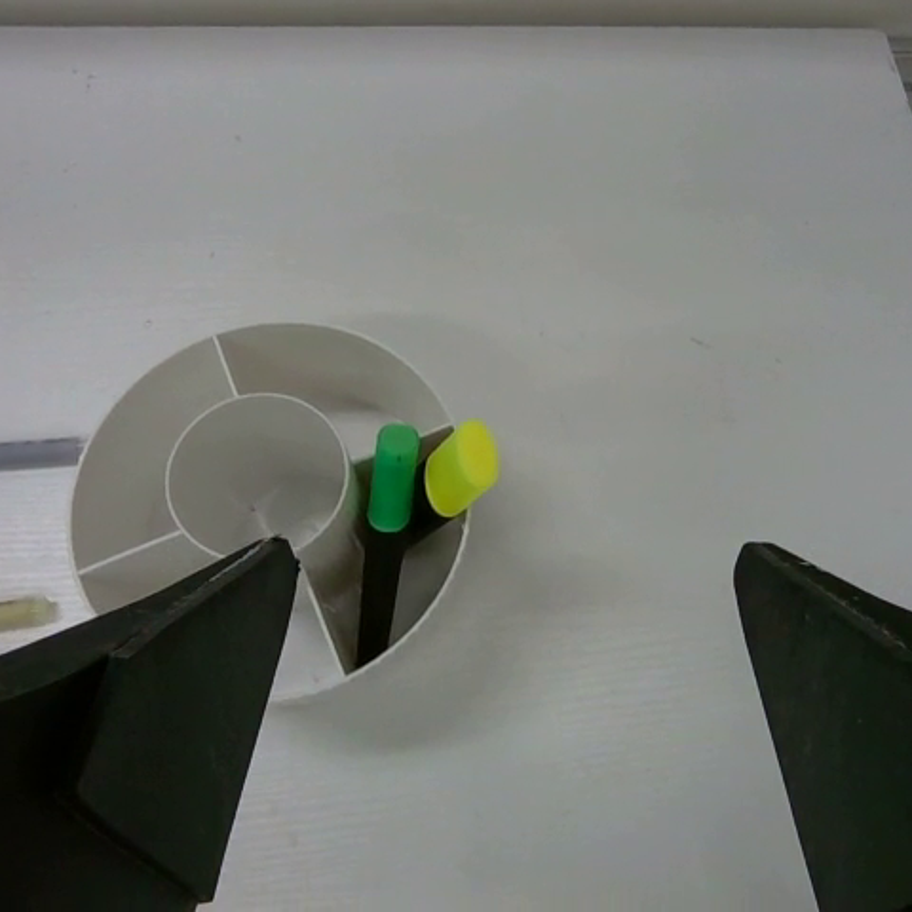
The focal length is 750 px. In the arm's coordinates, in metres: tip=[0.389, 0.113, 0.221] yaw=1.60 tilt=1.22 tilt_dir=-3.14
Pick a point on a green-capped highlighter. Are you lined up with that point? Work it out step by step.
Green-capped highlighter: pixel (396, 456)
Going straight down, the gripper lands at: (480, 662)
Gap right in the image ≈ -0.034 m
Gap up in the image ≈ 0.058 m
Image right, in the arm's axes = (cos(yaw), sin(yaw)) = (cos(1.60), sin(1.60)) = (-0.029, 1.000)
Image up, in the arm's axes = (-sin(yaw), cos(yaw)) = (-1.000, -0.029)
Move = gap right × image right + gap up × image up = -0.034 × (-0.029, 1.000) + 0.058 × (-1.000, -0.029) = (-0.057, -0.036) m
Goal = tip + move = (0.389, 0.113) + (-0.057, -0.036) = (0.332, 0.077) m
Distance to move = √((-0.057)² + (-0.036)²) = 0.067 m
Lined up (within 0.02 m)? 0.067 ≥ 0.02, so no
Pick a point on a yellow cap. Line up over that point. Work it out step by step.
Yellow cap: pixel (464, 466)
Going straight down, the gripper lands at: (480, 662)
Gap right in the image ≈ -0.009 m
Gap up in the image ≈ 0.052 m
Image right, in the arm's axes = (cos(yaw), sin(yaw)) = (cos(1.60), sin(1.60)) = (-0.029, 1.000)
Image up, in the arm's axes = (-sin(yaw), cos(yaw)) = (-1.000, -0.029)
Move = gap right × image right + gap up × image up = -0.009 × (-0.029, 1.000) + 0.052 × (-1.000, -0.029) = (-0.052, -0.011) m
Goal = tip + move = (0.389, 0.113) + (-0.052, -0.011) = (0.337, 0.102) m
Distance to move = √((-0.052)² + (-0.011)²) = 0.053 m
Lined up already (within 0.02 m)? 0.053 ≥ 0.02, so no
